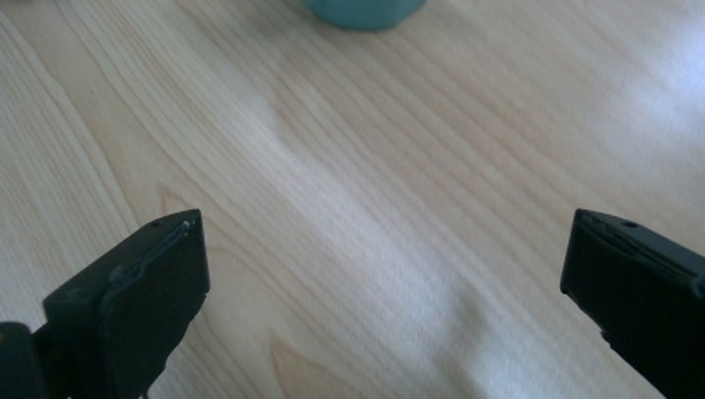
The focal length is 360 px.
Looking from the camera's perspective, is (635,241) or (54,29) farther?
(54,29)

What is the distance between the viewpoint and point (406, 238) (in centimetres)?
13.6

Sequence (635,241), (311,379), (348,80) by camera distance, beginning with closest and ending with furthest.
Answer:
1. (635,241)
2. (311,379)
3. (348,80)

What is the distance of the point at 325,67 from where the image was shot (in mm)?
170

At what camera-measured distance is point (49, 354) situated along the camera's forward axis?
0.171ft

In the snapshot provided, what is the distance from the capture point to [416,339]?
0.121 meters

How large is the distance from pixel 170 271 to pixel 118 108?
0.118 m

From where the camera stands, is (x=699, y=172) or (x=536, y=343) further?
(x=699, y=172)

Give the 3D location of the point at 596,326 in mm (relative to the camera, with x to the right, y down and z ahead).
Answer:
(86, 44, 126)

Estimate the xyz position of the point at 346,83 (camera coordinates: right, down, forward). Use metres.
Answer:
(-0.002, -0.054, 0.166)

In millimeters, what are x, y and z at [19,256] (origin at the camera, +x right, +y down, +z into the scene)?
(-118, 20, 127)

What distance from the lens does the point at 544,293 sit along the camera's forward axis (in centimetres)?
13.0

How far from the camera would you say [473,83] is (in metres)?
0.170

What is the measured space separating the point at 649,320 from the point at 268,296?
0.103 metres

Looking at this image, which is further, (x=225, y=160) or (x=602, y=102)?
(x=602, y=102)

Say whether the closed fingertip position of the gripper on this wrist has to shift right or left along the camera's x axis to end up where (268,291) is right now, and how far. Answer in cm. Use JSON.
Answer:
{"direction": "left", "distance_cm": 3.8}

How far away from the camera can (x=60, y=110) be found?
0.153 m

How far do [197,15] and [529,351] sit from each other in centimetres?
20.9

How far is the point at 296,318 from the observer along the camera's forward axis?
0.122m

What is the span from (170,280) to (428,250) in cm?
9.0

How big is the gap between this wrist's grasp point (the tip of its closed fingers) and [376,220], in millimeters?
27

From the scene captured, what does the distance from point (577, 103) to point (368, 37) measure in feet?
0.343

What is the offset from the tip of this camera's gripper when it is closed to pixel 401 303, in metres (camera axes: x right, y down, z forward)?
(0.009, 0.028, 0.014)

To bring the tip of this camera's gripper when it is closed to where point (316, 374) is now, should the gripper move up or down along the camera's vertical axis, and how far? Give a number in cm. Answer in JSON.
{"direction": "down", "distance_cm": 4.8}

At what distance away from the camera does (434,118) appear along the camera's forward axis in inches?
6.30

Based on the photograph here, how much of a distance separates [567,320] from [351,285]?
0.253 ft

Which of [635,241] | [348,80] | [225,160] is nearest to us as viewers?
[635,241]
